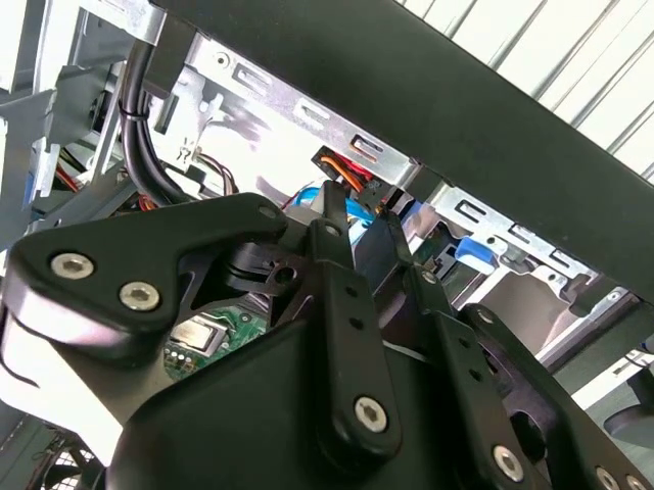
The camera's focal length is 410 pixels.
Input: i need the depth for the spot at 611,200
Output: From the lens, the spot at 611,200 is about 14.2 cm away.
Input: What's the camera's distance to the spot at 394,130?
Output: Measured from the camera, the spot at 394,130 is 13.2 cm away.
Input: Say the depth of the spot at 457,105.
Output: The spot at 457,105 is at a depth of 12.7 cm.
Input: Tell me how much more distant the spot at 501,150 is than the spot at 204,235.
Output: From the viewpoint, the spot at 501,150 is farther than the spot at 204,235 by approximately 4.4 cm.
